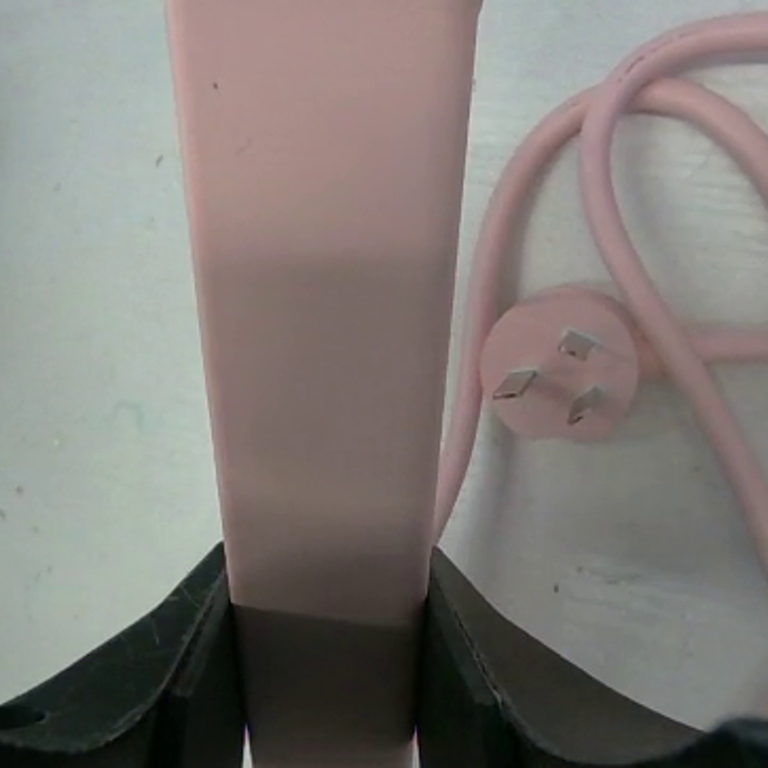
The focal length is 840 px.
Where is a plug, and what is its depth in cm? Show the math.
Location: (561, 354)
Endpoints: (481, 363), (637, 363)
Apparent size = 637 - 481 = 156 px
Real size ≈ 3.9 cm
Depth = focal length * real size / apparent size = 840 * 3.9 / 156 = 21.0 cm
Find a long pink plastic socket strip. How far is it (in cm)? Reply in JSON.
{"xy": [320, 58], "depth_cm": 7.2}
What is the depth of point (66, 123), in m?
0.273
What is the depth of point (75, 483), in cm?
29.9
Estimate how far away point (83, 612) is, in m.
0.309
